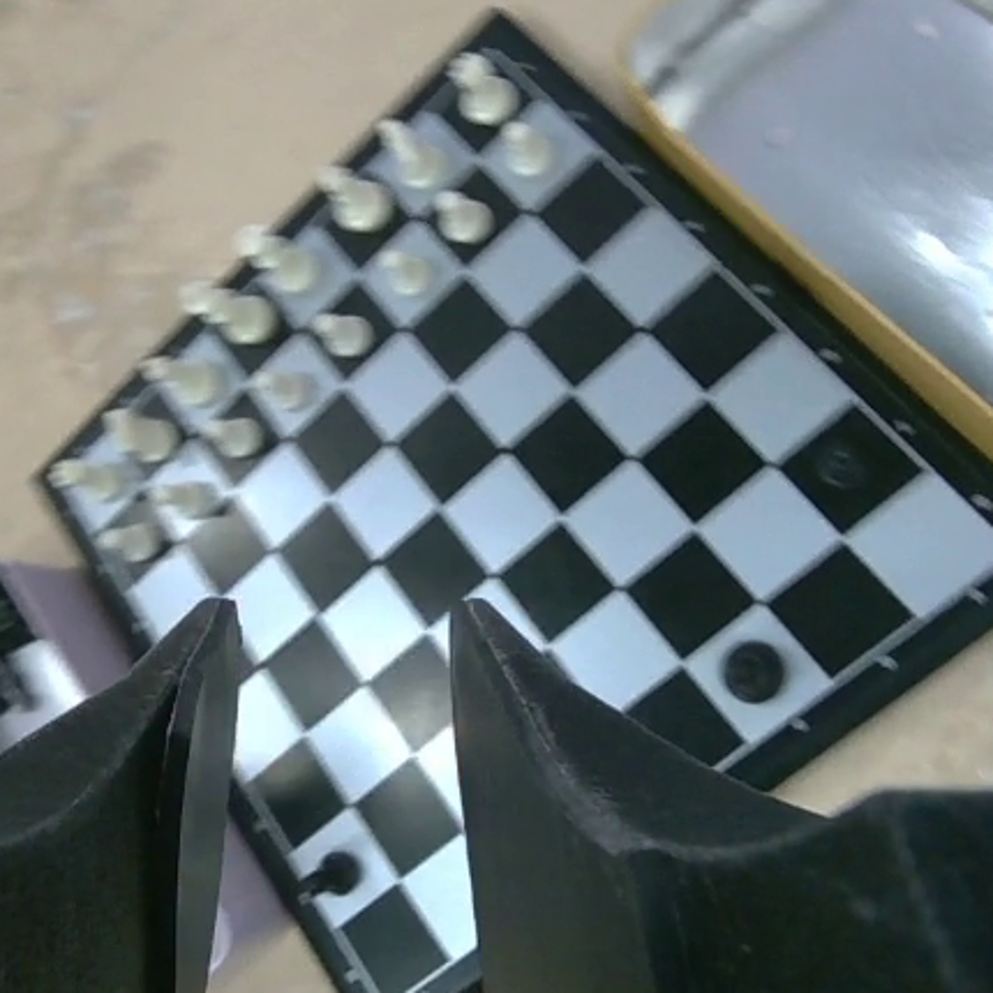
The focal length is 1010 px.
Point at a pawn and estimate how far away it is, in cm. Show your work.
Location: (488, 95)
Edges: (451, 63), (506, 119)
Size in the image = sqrt((506 - 451)^2 + (119 - 63)^2) = 78 px
Real size ≈ 2.9 cm
Depth = focal length * real size / size in the image = 1010 * 2.9 / 78 = 37.6 cm
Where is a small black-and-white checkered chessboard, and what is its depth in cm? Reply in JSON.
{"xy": [617, 449], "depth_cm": 34.4}
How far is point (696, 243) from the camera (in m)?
0.342
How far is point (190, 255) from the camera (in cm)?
45.4
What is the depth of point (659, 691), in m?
0.327
